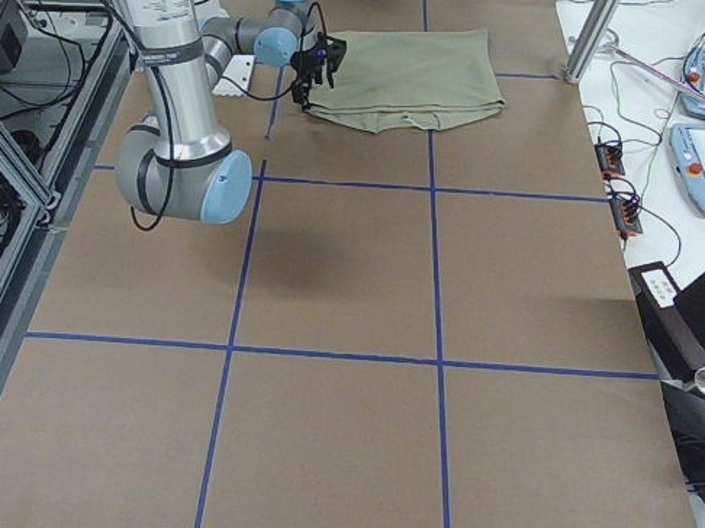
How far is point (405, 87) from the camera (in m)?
1.42
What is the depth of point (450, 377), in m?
0.99
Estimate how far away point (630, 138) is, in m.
1.45
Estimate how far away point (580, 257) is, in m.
1.14
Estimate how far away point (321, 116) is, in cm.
135.7
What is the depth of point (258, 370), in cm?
99.8
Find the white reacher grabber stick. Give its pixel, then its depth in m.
(669, 79), 1.584 m
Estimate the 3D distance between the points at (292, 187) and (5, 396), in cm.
68.2
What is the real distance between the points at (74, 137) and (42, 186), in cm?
30.7
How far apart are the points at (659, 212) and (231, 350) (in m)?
1.07
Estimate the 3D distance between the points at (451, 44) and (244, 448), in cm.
115.1
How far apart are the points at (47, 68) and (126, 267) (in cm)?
181.7
